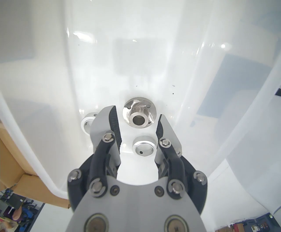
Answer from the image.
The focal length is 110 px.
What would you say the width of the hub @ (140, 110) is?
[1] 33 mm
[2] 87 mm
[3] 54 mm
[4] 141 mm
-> 3
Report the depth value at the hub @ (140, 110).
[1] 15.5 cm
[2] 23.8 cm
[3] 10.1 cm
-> 1
